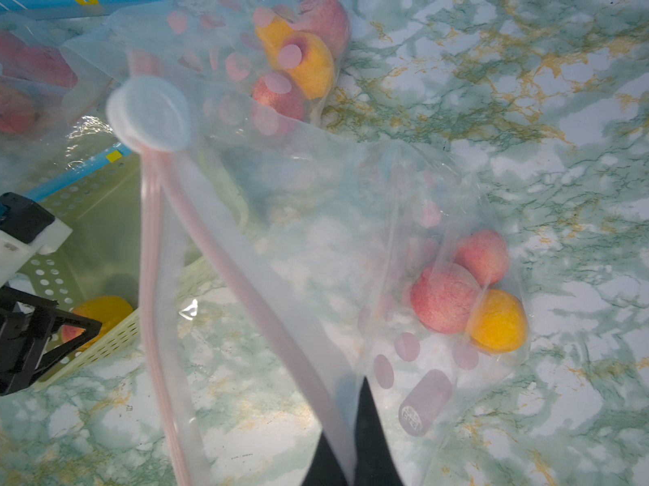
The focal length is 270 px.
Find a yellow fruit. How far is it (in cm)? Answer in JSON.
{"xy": [498, 325], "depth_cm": 26.5}
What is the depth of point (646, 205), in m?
0.324
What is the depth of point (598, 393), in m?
0.305
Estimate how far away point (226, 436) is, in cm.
33.8
